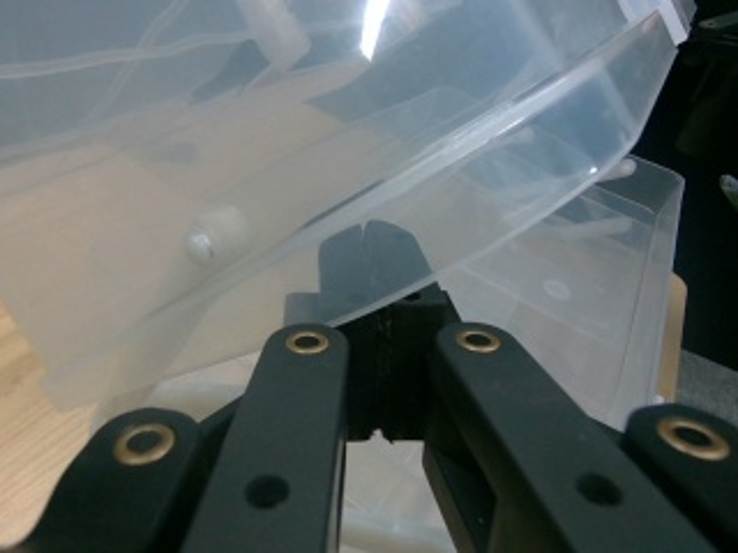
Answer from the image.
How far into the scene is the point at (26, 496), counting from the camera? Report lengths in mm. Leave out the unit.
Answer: 237
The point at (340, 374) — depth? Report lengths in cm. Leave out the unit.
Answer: 7.1
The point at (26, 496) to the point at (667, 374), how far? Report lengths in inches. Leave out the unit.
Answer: 17.8
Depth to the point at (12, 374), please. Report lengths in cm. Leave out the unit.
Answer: 28.6
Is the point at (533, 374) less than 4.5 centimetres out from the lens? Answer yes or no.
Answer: No
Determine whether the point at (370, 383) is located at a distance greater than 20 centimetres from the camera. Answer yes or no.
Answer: No
